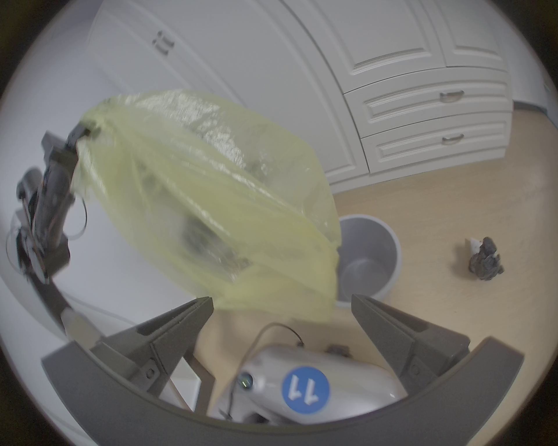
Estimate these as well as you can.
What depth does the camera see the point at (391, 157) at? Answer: approximately 510 millimetres
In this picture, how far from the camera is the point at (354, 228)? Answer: approximately 392 millimetres
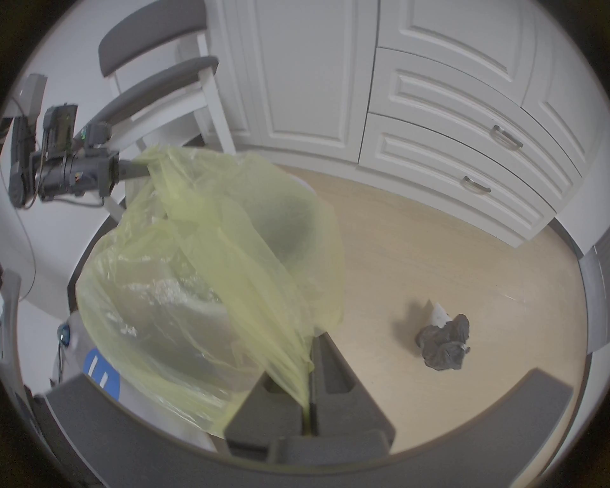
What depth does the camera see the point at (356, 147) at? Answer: approximately 477 millimetres
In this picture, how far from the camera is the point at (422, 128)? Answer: approximately 331 millimetres
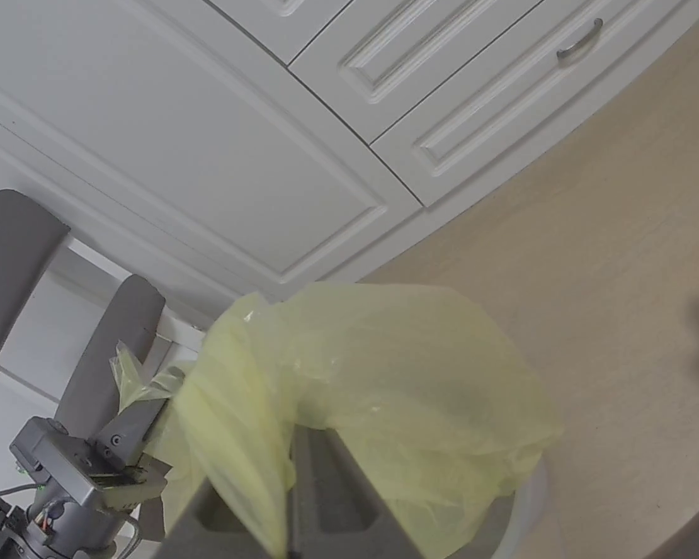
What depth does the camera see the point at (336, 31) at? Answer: approximately 369 millimetres
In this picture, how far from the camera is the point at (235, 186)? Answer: approximately 531 millimetres
